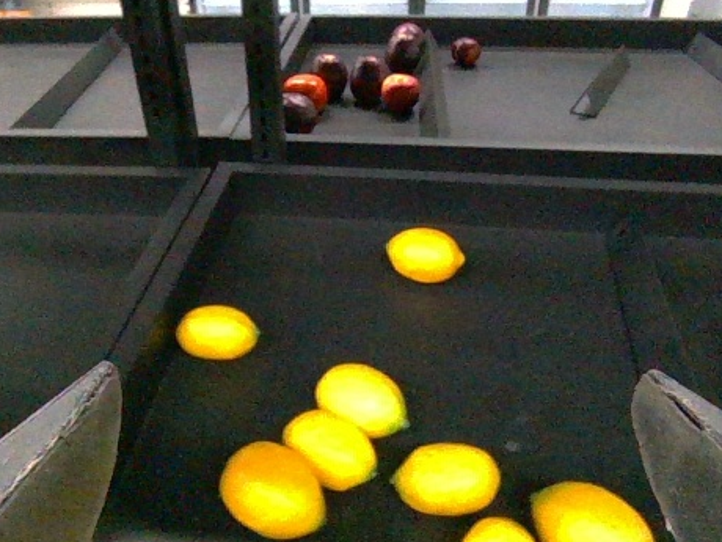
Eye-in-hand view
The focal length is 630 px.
- Pick the nearer of the spot at pixel (167, 106) and the lemons located at (361, 398). Return JSON.
- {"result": "lemons located at (361, 398)"}
- between the spot at pixel (256, 63) and the spot at pixel (54, 483) which is further from camera
Return JSON.
- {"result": "spot at pixel (256, 63)"}
- Along the viewing direction, how far away is the upright post located at (143, 14) (centimeters)? Return JSON.
- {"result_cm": 77.5}
- Depth to the spot at pixel (515, 366), please. Report lengths in centimeters. Return JSON.
- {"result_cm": 67.8}
- What's the spatial distance between the spot at pixel (173, 40) and the upright post located at (143, 14) (centimeters)? Return JSON.
- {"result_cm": 5.3}
